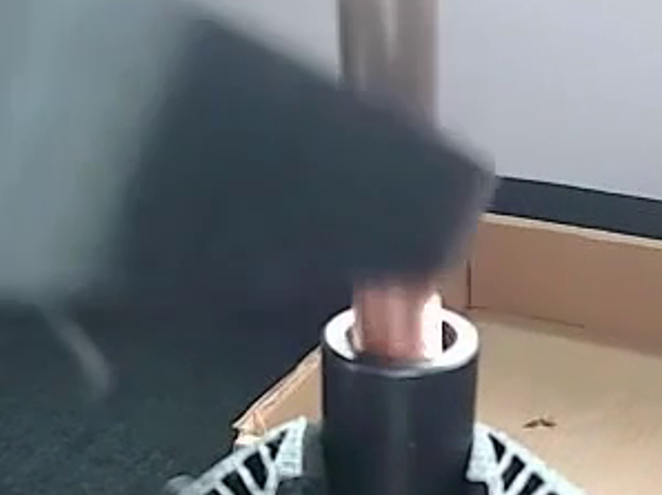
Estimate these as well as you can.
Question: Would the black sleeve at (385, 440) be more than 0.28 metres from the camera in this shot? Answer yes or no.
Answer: No.

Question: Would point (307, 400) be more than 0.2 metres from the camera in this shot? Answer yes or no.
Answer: Yes.

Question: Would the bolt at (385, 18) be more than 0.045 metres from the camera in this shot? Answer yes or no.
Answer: Yes.

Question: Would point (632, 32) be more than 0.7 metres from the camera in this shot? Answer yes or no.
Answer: No.

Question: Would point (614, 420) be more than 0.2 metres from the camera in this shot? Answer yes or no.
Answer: Yes.

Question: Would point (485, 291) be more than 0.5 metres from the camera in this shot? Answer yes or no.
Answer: No.

